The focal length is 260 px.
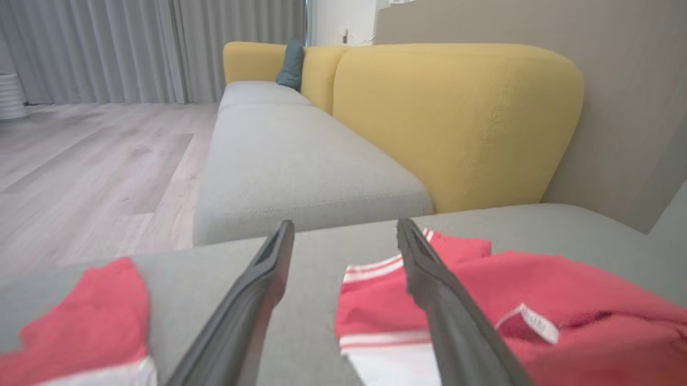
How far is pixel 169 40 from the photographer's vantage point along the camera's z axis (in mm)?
2694

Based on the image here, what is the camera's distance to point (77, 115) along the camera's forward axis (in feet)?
7.419

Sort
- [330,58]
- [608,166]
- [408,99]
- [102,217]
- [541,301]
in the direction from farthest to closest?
1. [330,58]
2. [102,217]
3. [408,99]
4. [608,166]
5. [541,301]

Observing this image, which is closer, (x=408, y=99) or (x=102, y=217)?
(x=408, y=99)

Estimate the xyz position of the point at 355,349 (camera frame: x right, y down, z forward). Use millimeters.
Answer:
(10, 127, 228)

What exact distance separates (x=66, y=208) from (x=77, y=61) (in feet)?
8.825

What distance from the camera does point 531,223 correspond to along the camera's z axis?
1.564 feet

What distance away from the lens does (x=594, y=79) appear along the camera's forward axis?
610 millimetres

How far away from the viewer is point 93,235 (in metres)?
0.898

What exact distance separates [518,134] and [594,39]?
336 mm

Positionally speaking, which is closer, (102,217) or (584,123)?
(584,123)

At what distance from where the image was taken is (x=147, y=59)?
2726mm

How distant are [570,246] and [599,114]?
43.8 centimetres

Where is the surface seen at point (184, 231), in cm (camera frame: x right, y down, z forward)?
(-59.2, 10.1, 96.3)

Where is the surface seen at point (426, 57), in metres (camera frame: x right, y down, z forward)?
(0.241, -0.428, 0.750)

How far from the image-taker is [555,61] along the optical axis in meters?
0.541

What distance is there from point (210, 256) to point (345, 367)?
0.227 metres

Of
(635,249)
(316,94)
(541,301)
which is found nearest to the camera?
(541,301)

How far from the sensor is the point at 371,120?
1.050 meters

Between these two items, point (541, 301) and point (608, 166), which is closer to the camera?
point (541, 301)

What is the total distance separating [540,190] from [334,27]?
87.34 inches

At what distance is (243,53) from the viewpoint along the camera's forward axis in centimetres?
229.0

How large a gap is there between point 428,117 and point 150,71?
3370 millimetres
